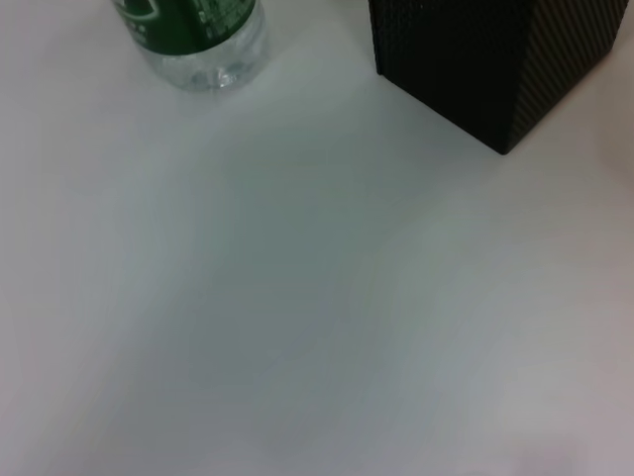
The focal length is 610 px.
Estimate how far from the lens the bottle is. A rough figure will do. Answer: roughly 25 centimetres
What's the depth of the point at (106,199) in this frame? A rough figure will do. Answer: roughly 27 centimetres
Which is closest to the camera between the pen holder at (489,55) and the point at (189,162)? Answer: the pen holder at (489,55)
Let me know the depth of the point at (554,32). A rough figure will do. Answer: roughly 20 centimetres
